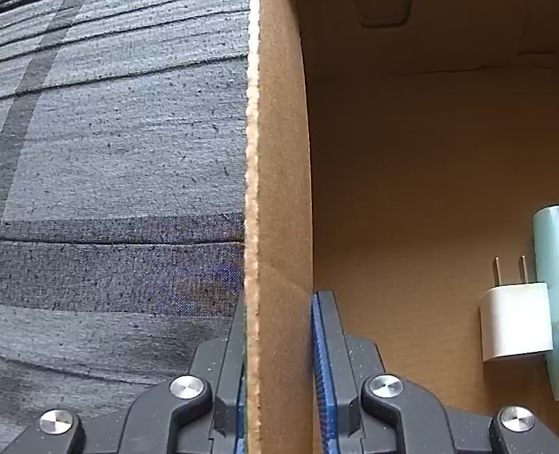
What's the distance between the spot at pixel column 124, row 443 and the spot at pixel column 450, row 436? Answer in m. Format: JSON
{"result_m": 0.058}
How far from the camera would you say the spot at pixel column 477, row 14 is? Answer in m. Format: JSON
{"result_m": 0.190}
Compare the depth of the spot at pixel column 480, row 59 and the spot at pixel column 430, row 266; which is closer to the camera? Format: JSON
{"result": "spot at pixel column 430, row 266"}
